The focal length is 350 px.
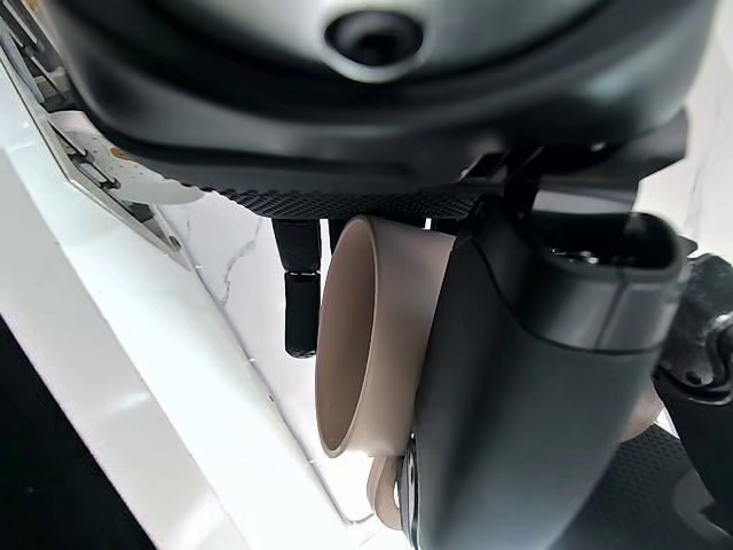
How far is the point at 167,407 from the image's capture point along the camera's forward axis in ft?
0.714

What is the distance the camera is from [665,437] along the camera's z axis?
130mm

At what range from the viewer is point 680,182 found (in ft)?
2.250

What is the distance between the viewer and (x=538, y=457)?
0.063 metres

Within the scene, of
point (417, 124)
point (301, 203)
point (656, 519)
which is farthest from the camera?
point (656, 519)

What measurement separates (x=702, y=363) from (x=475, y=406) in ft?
0.310

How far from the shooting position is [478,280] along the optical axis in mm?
62

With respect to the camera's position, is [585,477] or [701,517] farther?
[701,517]

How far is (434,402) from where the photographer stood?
0.076 metres

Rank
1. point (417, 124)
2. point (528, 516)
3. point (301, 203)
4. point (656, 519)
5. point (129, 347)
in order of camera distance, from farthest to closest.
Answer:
point (129, 347) > point (656, 519) > point (301, 203) > point (528, 516) > point (417, 124)

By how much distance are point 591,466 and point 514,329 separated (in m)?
0.032

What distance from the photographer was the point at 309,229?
144 millimetres

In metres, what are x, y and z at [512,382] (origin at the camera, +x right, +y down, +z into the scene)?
(0.022, 0.016, 0.059)

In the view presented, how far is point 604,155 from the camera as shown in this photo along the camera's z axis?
54 mm

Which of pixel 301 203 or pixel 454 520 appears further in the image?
pixel 301 203

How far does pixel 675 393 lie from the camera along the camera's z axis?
113mm

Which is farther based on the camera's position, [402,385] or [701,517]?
[701,517]

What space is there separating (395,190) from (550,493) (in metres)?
0.064

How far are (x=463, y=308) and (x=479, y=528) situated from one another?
0.048 meters

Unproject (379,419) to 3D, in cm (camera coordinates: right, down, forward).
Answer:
(-0.1, 3.3, 8.8)

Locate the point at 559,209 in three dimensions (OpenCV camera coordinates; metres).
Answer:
(0.028, -0.013, 0.055)

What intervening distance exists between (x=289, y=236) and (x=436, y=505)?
0.110 m

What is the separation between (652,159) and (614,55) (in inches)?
0.81
